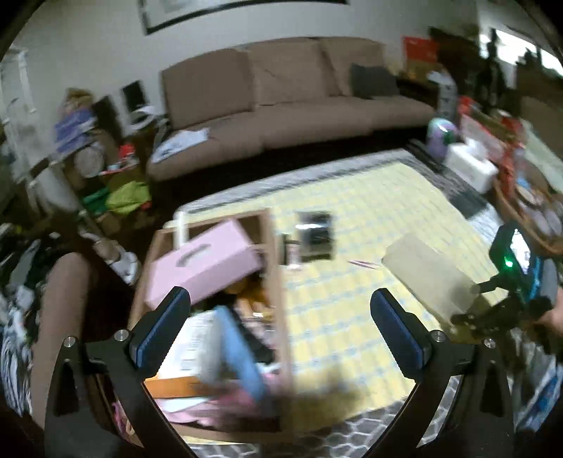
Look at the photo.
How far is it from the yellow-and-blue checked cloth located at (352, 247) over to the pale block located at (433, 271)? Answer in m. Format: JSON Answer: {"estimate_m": 0.178}
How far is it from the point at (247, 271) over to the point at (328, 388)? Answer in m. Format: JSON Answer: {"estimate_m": 0.213}
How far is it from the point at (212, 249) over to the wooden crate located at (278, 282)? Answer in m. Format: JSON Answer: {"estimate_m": 0.113}
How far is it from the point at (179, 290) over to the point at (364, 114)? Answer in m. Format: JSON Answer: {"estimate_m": 1.291}
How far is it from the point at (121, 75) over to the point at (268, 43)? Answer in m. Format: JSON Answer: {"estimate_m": 1.163}
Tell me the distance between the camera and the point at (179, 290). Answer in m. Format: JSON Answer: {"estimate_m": 0.097}
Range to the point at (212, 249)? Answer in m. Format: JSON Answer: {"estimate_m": 0.321}
